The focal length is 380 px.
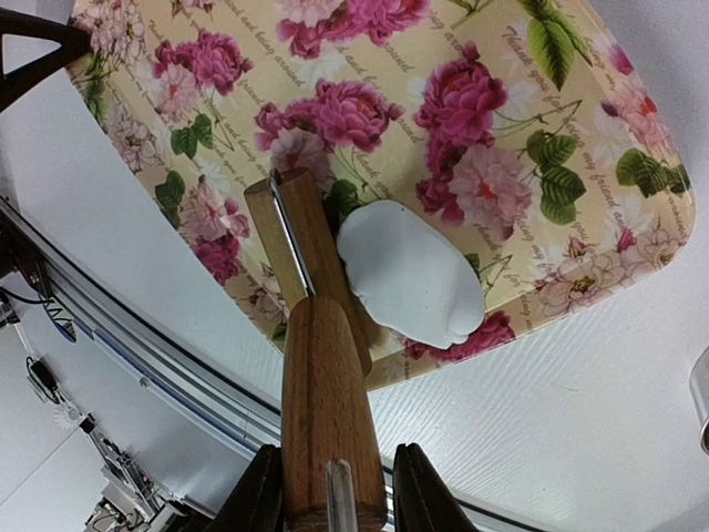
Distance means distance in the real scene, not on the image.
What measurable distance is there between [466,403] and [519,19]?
0.619 ft

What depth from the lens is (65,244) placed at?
0.319 meters

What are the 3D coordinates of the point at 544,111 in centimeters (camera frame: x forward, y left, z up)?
(11.6, -7.0, 5.5)

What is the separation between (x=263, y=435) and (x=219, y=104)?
0.249 m

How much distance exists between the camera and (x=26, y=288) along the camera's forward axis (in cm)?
43.9

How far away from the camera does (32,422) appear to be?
0.980 m

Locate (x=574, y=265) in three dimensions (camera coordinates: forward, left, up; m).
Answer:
(0.138, -0.093, 0.001)

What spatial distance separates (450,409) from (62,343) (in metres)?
0.546

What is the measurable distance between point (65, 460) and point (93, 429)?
987mm

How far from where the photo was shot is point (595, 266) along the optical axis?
13.3cm

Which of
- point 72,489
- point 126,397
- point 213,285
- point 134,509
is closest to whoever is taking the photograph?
point 213,285

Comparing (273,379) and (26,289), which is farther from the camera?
(26,289)

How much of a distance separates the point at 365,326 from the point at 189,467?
1.396ft

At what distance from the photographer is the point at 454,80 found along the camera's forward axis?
0.405 feet

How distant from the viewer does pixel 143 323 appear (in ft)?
1.024

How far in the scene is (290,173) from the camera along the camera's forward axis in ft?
0.497

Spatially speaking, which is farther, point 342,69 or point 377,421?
point 377,421

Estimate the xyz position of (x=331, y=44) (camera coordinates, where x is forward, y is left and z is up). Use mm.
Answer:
(133, 6, 87)

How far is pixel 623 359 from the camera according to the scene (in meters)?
0.146

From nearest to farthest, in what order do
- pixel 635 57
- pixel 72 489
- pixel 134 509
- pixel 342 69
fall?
pixel 635 57
pixel 342 69
pixel 134 509
pixel 72 489

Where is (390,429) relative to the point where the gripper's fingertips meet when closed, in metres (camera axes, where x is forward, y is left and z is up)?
(0.144, -0.027, -0.057)

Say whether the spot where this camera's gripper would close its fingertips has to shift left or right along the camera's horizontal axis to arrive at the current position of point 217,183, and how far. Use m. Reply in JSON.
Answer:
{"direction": "left", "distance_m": 0.069}

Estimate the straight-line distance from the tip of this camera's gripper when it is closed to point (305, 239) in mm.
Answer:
83

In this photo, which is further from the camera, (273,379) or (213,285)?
(273,379)

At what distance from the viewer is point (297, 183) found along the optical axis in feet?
0.471

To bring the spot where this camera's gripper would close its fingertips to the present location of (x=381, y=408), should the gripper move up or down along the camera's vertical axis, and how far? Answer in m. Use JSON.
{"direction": "down", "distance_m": 0.038}

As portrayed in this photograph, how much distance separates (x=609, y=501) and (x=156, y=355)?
1.277 feet
